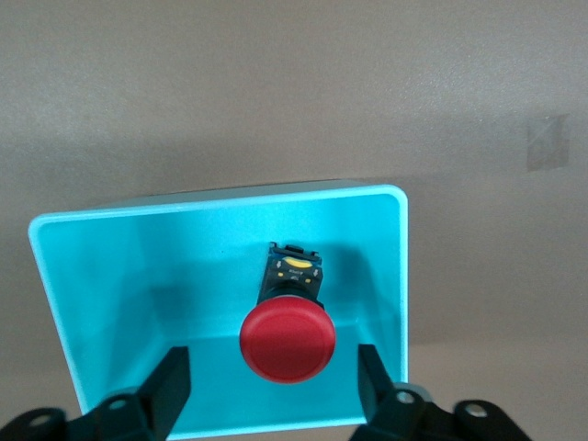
Operator: Trimming the picture strip by strip from its top, does the red button near [287, 342] survive longer than the yellow button near [295, 262]?
Robot: yes
Operator: If you convert top-origin pixel y to y-up coordinates using y' = height - y, which has the larger y', the red button near [287, 342] or the yellow button near [295, 262]?
Robot: the yellow button
